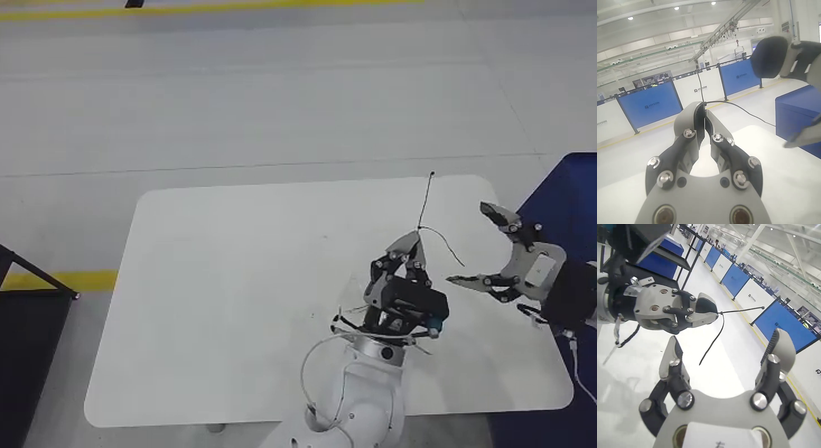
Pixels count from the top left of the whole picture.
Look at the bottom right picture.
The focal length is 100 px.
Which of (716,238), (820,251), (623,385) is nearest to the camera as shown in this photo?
(623,385)

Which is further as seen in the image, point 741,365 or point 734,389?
point 741,365

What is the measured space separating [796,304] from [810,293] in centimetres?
75.9

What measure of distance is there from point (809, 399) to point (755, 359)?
4.880 feet

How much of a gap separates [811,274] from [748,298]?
395.2cm

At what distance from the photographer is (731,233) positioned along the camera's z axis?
502.0 centimetres

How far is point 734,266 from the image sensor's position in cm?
398.0

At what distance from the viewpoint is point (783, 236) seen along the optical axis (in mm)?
3957

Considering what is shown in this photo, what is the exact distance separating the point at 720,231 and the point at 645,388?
769.7 cm

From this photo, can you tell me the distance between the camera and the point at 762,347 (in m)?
2.773

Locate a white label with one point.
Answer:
(718, 436)

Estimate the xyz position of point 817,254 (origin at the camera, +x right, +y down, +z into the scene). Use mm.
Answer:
(4950, -3761, 3533)

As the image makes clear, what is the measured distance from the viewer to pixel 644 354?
0.424 meters

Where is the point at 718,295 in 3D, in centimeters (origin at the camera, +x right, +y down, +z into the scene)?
(37.5, -138.3, 341.9)

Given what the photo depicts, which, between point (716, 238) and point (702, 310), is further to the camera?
point (716, 238)

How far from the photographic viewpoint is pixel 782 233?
3.934 metres

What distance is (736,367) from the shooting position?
66.95 inches

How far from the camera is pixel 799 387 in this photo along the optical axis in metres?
2.093

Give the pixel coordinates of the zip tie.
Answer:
(740, 310)
